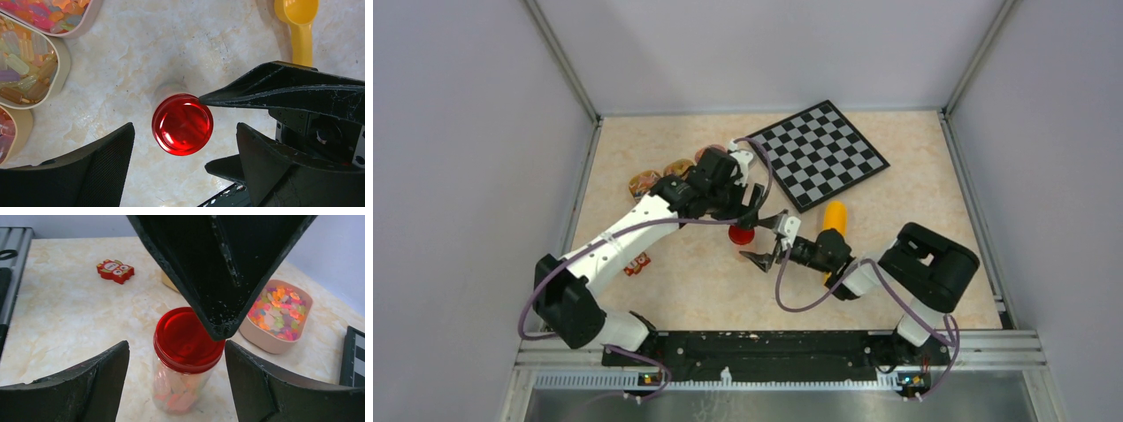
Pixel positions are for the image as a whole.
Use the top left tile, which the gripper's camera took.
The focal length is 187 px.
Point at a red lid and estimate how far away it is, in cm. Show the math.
Location: (182, 124)
Edge pixels: (177, 156), (187, 93)
Size in pixels = sqrt((187 - 177)**2 + (156 - 93)**2) = 64 px
Actual size ~ 6.5 cm
Depth = focal length * actual size / size in pixels = 187 * 6.5 / 64 = 19.0 cm
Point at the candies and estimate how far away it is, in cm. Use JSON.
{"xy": [25, 65], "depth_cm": 24.0}
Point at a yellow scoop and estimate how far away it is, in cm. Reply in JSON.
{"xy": [301, 26], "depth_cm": 27.2}
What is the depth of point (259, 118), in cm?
34.2
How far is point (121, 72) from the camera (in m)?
0.28
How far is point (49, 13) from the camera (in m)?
0.23
